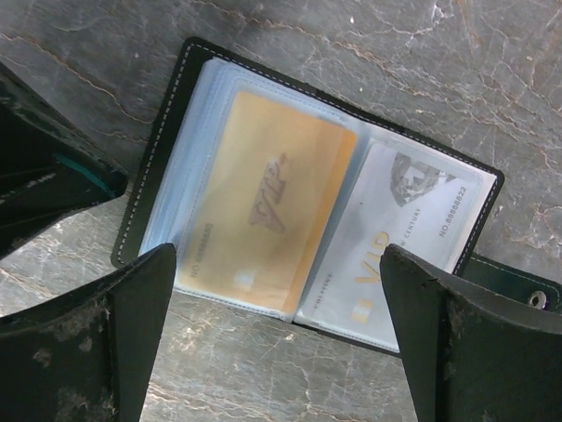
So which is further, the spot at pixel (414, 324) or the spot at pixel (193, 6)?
The spot at pixel (193, 6).
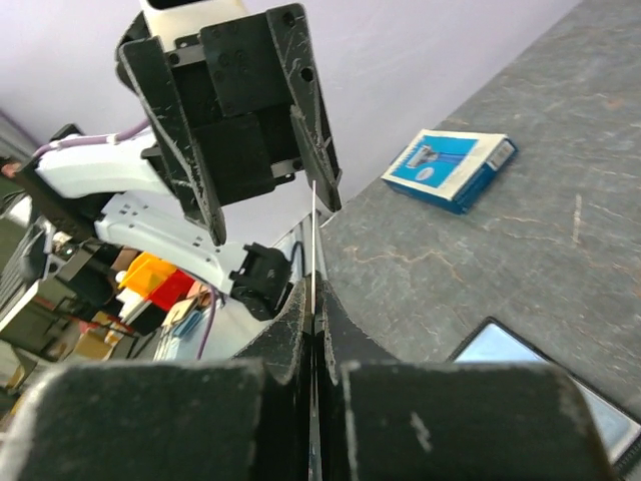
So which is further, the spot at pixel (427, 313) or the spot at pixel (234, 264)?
The spot at pixel (234, 264).
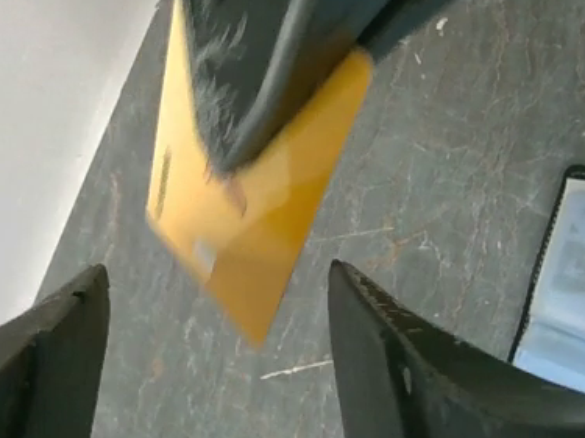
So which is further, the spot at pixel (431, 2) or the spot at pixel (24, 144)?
The spot at pixel (24, 144).
